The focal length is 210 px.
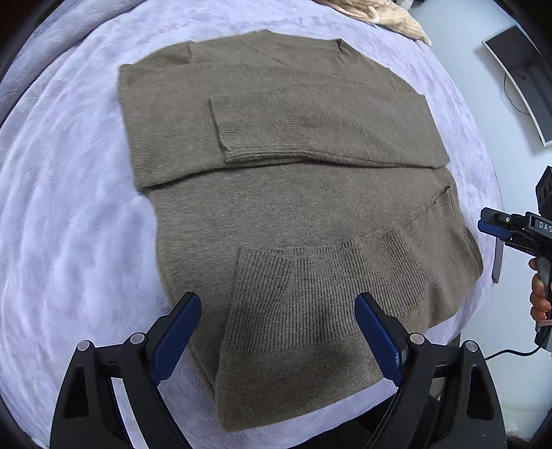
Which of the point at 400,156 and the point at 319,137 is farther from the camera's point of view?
the point at 400,156

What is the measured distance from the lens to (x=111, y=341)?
0.115 m

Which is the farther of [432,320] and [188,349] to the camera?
[432,320]

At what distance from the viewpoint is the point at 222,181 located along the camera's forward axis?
163 mm

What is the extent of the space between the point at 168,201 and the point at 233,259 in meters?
0.069

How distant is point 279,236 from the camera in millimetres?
167

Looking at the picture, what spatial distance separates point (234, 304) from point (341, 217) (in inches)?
4.60

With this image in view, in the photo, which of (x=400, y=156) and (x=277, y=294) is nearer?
(x=277, y=294)

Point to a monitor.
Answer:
(518, 73)

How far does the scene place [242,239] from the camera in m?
0.160

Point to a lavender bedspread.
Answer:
(69, 214)

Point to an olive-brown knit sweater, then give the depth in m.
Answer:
[293,180], 0.181 m

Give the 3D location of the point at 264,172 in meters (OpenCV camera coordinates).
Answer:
(-0.011, -0.053, 0.175)

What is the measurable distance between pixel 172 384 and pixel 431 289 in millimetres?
273

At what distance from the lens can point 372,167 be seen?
210 mm

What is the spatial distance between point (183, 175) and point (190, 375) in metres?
0.159

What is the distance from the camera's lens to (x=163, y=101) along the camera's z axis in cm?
14.7

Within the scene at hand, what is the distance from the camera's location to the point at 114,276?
127 mm

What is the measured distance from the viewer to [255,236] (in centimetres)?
16.3

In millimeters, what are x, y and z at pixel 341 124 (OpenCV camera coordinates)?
(68, -117, 195)
